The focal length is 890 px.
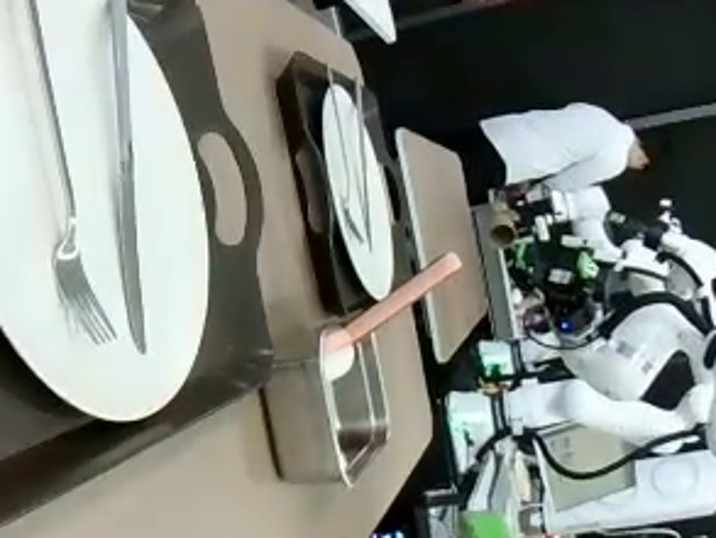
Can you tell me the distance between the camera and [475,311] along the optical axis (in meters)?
3.01

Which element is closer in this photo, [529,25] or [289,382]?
[289,382]

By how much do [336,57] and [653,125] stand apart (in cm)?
354.0

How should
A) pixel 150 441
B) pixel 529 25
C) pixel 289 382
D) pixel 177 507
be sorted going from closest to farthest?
pixel 150 441
pixel 177 507
pixel 289 382
pixel 529 25

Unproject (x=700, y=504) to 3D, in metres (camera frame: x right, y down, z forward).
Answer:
(1.893, 1.240, 4.487)

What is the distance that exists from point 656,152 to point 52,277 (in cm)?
435.7

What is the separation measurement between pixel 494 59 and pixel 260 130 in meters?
3.81

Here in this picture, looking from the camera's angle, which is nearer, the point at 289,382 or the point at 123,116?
the point at 123,116

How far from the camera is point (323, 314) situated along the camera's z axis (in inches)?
34.69

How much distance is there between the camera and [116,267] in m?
0.47

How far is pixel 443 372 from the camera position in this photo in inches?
91.55

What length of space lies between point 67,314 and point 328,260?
498 mm

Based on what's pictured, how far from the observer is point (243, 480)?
2.030 feet

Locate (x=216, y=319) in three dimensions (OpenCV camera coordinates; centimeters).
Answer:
(-9.8, 3.5, 61.0)

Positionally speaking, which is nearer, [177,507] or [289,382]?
[177,507]

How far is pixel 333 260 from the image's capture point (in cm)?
91.5

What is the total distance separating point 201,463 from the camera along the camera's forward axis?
56.1 cm

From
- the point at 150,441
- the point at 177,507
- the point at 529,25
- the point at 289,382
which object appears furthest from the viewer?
the point at 529,25

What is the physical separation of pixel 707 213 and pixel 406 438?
3719mm

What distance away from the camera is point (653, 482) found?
4495 mm

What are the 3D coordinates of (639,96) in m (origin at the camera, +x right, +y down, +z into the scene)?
(1.428, -0.852, 4.272)

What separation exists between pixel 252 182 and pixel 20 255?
28.2cm

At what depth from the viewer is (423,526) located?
3.24 m
